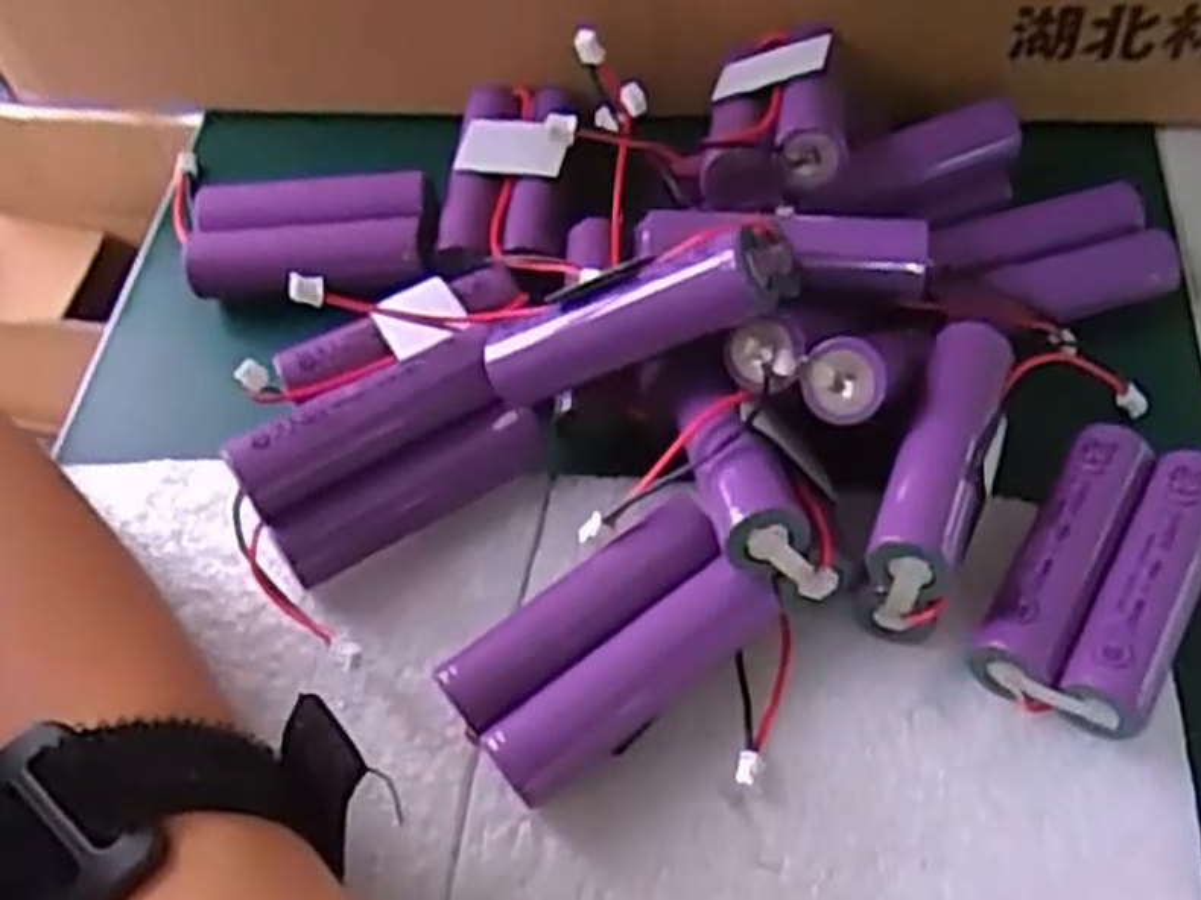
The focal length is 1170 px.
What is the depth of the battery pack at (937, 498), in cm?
25.5
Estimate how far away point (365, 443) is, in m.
0.26
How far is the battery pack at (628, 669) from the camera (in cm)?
24.6
